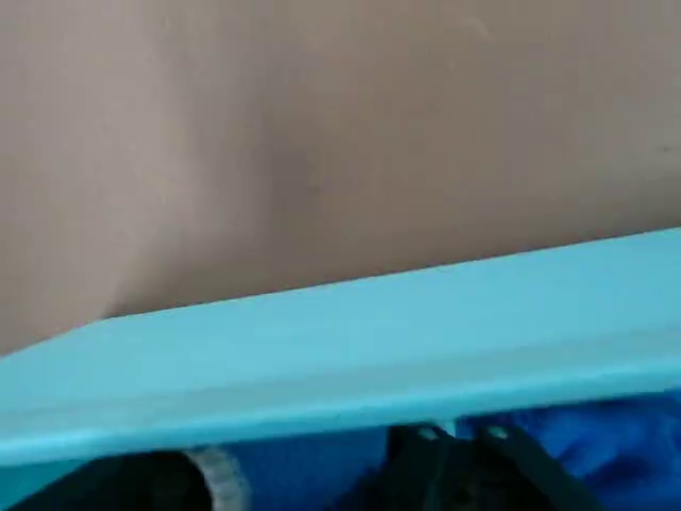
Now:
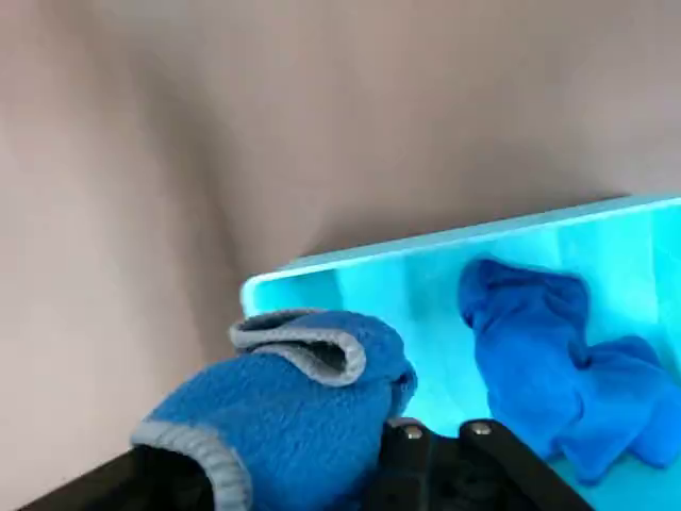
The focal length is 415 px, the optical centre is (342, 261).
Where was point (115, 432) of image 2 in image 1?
out of view
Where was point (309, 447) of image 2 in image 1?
moved
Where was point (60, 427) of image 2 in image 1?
out of view
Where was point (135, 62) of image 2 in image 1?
out of view
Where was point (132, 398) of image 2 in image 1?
out of view
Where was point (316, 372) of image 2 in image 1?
moved
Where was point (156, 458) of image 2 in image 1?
on the gripper
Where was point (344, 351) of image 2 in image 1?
moved
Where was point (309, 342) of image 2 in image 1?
moved
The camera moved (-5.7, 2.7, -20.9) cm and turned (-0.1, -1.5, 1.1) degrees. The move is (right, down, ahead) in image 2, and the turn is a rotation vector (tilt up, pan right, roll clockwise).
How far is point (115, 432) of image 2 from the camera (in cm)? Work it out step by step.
Same point in image 1: out of view, so can't triangulate
Depth by eye ≈ 43.2 cm
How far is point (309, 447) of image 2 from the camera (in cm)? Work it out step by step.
Same point in image 1: it moved, so can't triangulate
Depth by eye ≈ 9.6 cm
